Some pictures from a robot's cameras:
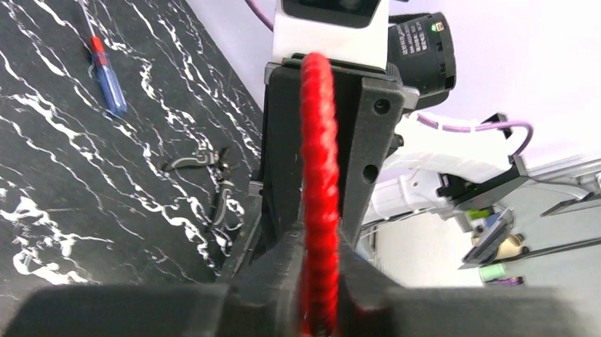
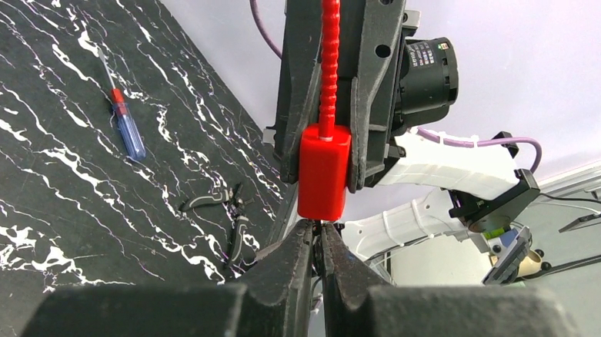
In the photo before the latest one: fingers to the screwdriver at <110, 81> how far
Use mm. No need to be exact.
The Euclidean distance from the gripper fingertips to the screwdriver at <110, 81> is 419 mm.
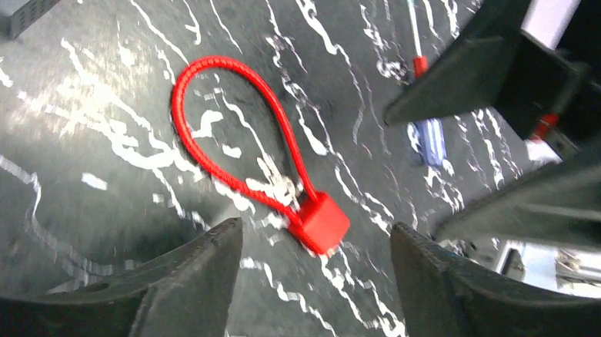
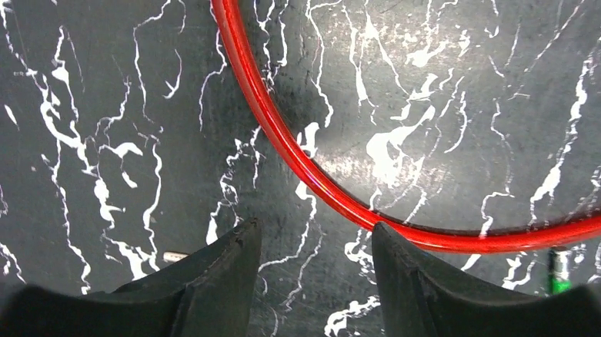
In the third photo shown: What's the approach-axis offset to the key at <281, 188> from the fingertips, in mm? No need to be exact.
For the fingertips to be even with the key at <281, 188>, the arm must advance 56 mm.
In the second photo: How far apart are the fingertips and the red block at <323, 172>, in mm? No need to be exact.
The distance from the fingertips to the red block at <323, 172> is 37 mm.
